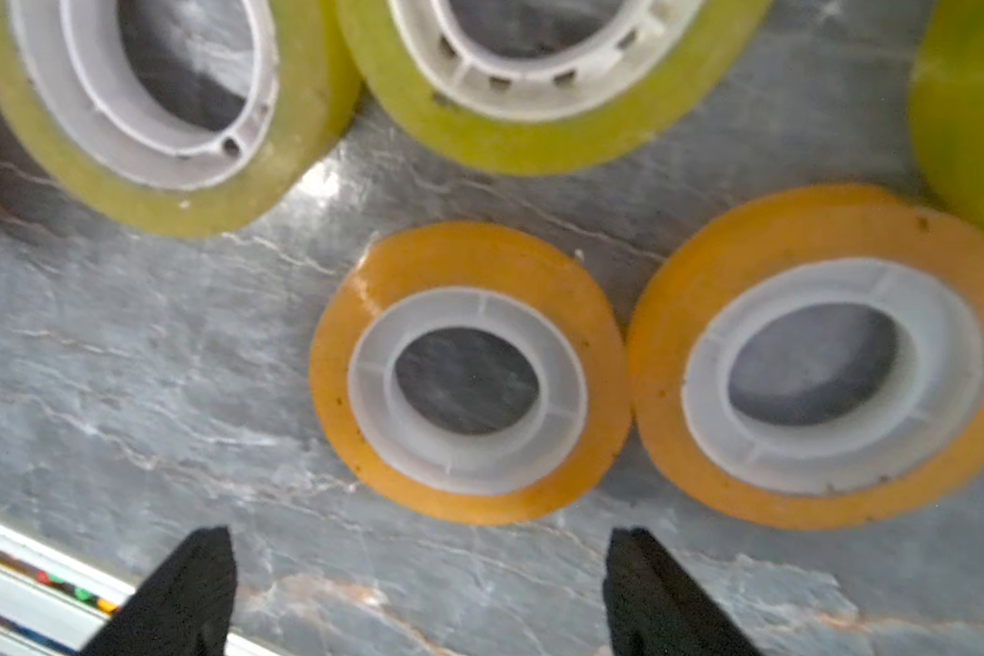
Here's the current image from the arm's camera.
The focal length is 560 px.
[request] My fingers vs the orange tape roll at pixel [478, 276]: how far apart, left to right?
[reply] 10 mm to the right
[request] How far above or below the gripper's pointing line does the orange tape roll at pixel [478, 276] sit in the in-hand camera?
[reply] 46 mm up
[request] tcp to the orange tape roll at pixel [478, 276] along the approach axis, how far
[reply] 13 mm
